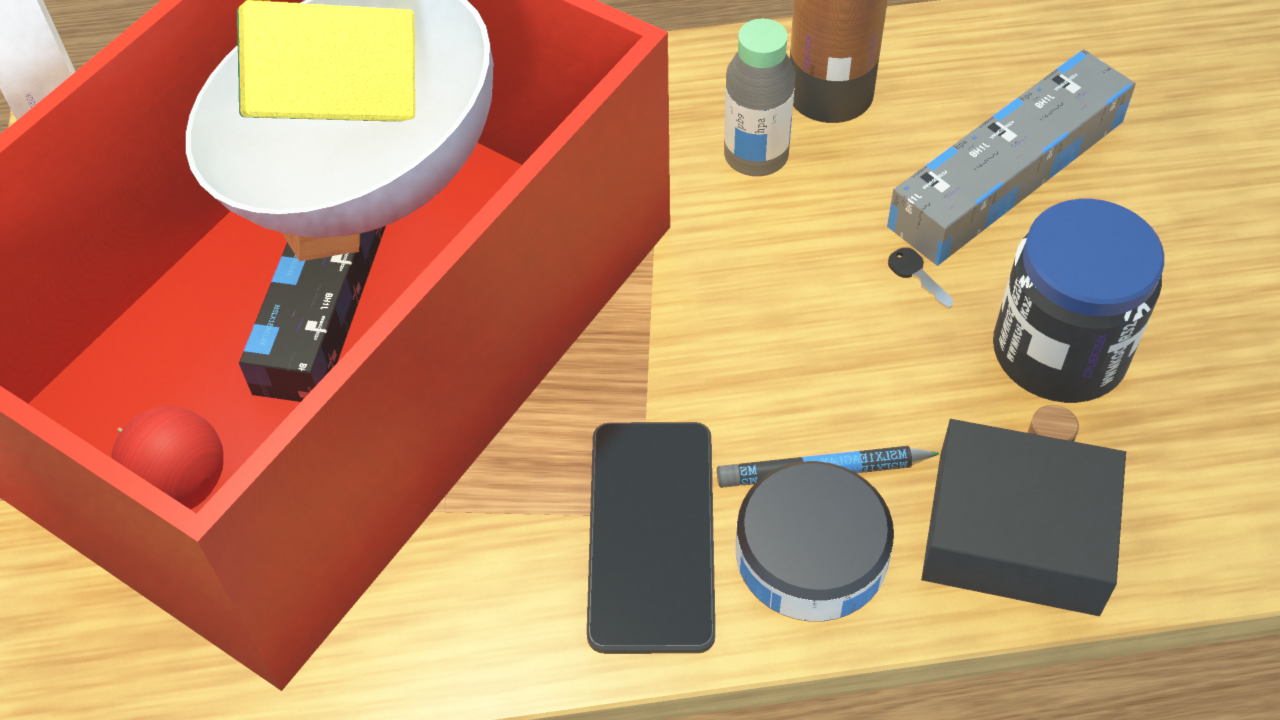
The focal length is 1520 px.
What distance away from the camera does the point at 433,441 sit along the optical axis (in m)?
0.830

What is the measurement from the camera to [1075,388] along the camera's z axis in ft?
2.896

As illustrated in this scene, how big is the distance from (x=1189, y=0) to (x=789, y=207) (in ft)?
1.158

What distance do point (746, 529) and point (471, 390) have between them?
0.170 m

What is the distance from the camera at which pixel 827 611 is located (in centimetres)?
81.2

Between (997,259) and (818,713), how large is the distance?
3.019ft

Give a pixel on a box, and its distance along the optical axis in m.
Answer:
[1009, 156], 0.963 m

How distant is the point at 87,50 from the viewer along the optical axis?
2409mm

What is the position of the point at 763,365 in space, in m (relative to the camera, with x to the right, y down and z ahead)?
(0.075, 0.003, 0.923)

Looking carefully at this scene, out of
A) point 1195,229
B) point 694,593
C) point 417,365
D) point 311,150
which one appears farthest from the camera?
point 1195,229

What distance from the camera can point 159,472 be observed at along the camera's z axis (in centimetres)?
82.5

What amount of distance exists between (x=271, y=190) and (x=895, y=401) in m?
0.387

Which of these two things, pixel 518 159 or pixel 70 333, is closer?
pixel 70 333

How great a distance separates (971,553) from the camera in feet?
2.632

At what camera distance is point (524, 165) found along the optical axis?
0.793m

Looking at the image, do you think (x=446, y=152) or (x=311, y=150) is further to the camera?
(x=311, y=150)

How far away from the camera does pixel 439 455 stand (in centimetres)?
84.4

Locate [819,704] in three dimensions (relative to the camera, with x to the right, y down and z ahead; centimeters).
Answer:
(20.8, 39.9, 176.1)

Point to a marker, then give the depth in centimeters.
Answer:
(842,459), 86.9 centimeters
